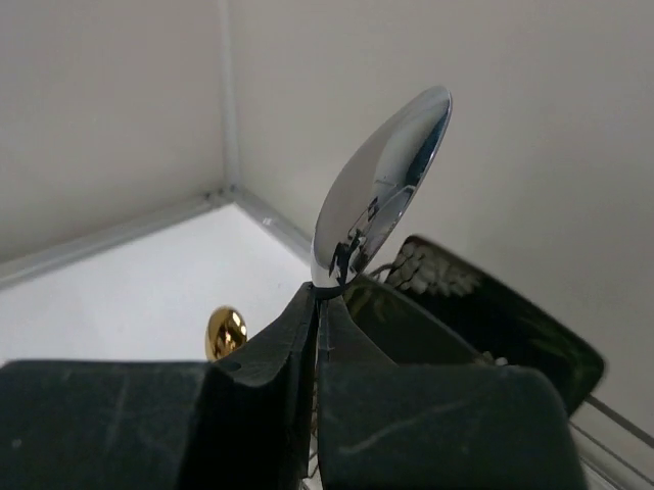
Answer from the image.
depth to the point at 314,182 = 66.3cm
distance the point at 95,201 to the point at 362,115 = 47.3cm
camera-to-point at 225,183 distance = 85.1cm
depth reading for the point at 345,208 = 12.9cm
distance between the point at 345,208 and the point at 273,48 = 57.0cm
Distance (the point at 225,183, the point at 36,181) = 33.7cm
